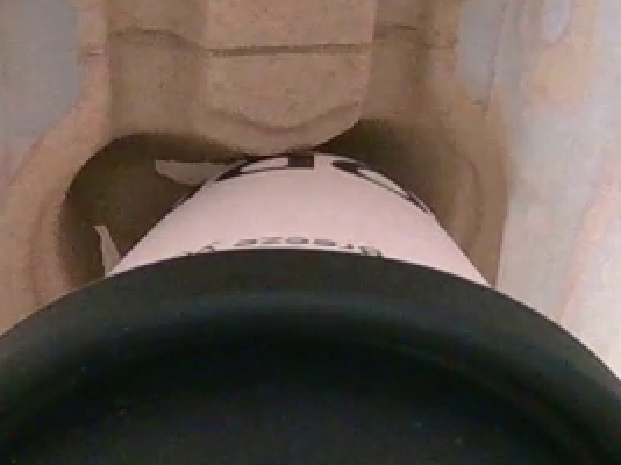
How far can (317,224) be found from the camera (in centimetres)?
10.8

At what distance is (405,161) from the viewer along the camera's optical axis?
0.17 meters

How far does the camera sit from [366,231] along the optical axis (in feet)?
0.36

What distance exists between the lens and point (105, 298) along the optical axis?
8.0 cm

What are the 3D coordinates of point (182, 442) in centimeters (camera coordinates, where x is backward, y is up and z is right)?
(-6.9, -1.6, -1.0)

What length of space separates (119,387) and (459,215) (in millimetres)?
111

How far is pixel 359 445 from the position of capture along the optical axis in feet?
0.23

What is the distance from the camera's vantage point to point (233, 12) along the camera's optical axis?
140mm

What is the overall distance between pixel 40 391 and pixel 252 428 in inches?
0.82

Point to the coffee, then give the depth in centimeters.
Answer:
(291, 224), 10.7 centimeters

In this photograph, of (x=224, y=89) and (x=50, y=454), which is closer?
(x=50, y=454)

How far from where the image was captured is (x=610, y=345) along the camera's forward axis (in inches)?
9.17

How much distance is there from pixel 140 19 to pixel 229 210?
4.2 centimetres

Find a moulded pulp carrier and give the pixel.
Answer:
(268,3)

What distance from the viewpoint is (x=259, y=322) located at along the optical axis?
76 mm

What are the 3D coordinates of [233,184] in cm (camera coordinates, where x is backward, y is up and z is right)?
(-13.6, 0.7, -1.1)
